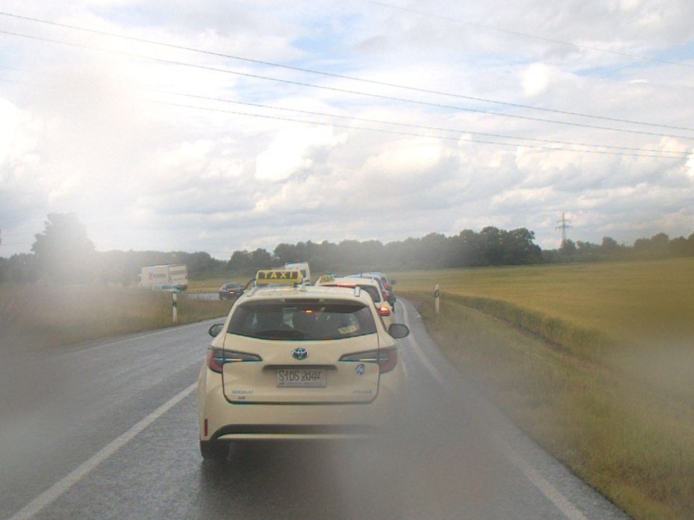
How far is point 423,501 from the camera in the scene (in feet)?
26.5

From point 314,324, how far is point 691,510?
323 centimetres

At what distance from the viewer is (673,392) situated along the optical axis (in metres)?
20.7

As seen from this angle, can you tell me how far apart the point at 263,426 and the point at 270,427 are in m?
0.06

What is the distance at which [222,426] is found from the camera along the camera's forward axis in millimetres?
8679

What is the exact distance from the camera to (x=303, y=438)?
345 inches

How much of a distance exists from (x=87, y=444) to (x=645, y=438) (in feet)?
17.4

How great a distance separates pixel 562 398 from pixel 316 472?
5.81m

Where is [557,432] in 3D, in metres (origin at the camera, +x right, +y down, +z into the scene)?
(2.01, 1.57, 10.93)

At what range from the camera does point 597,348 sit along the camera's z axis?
92.5ft

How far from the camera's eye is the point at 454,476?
9.04 meters

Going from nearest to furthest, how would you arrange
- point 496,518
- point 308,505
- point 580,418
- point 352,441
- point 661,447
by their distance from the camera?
point 496,518 → point 308,505 → point 352,441 → point 661,447 → point 580,418

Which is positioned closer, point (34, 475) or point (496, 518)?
point (496, 518)

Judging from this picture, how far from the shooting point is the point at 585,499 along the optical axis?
8210mm

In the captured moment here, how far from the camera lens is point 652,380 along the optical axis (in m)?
22.8

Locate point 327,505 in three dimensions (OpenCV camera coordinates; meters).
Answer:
(-0.14, 1.61, 7.87)

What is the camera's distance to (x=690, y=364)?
20353mm

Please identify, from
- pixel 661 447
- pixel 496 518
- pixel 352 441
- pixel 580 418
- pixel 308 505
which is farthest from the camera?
pixel 580 418

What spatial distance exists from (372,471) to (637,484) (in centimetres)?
204

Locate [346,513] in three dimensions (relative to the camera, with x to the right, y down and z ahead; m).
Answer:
(0.00, 1.62, 7.64)

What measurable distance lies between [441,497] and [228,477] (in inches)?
66.0

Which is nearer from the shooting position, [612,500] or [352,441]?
[612,500]

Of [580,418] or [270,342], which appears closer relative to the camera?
[270,342]
